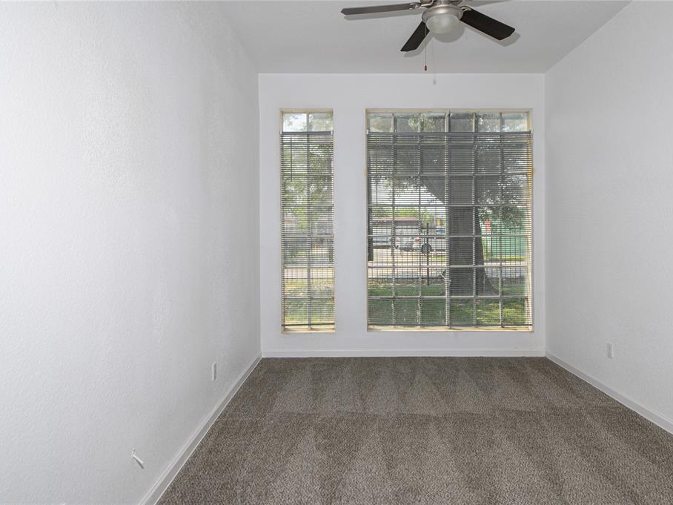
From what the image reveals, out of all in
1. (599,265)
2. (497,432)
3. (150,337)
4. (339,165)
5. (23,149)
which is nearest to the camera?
(23,149)

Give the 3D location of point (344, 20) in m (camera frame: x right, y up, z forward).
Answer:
(0.06, 1.73, 3.00)

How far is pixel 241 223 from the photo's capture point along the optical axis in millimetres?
3412

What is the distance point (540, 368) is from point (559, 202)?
1.55 m

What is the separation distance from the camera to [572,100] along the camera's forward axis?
347 cm

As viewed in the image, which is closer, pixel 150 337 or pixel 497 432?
pixel 150 337

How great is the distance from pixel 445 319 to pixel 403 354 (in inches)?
22.1

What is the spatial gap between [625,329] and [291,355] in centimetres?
287

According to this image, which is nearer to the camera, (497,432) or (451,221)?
(497,432)

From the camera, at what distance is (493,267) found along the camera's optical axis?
410 cm

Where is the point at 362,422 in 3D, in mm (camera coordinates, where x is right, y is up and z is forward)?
(175, -1107, 2617)

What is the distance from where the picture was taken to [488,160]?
407cm

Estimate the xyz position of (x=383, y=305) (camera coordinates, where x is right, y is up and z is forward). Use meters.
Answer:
(0.49, -0.54, 4.14)

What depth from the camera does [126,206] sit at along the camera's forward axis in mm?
1659

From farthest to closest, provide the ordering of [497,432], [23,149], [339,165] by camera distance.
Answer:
[339,165] > [497,432] > [23,149]

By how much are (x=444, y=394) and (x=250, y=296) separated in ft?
6.11

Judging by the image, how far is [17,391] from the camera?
1.13m

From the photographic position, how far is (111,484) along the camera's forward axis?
5.09ft

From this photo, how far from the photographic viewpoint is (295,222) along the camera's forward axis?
4138 millimetres

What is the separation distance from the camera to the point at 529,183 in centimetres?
404

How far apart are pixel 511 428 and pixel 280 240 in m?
2.62

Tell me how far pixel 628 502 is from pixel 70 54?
2856 millimetres

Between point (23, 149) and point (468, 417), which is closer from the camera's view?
point (23, 149)
